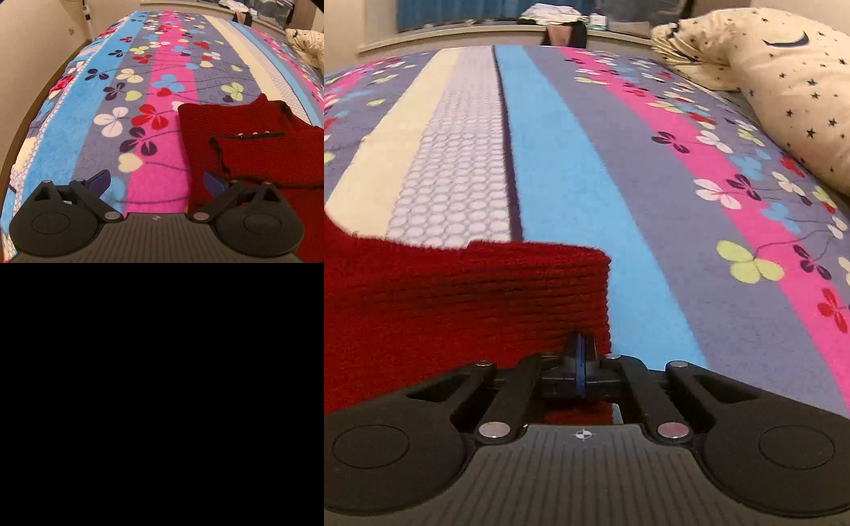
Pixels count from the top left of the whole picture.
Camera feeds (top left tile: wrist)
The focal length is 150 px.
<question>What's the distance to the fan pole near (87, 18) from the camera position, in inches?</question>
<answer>43.7 in.</answer>
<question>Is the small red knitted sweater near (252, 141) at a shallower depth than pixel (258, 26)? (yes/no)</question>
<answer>Yes.</answer>
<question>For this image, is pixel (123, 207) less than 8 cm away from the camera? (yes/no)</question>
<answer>No.</answer>
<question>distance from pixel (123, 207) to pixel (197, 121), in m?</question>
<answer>0.179 m.</answer>
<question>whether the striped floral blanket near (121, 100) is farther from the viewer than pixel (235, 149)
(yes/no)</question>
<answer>Yes.</answer>
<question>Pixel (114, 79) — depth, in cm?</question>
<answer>35.8 cm.</answer>
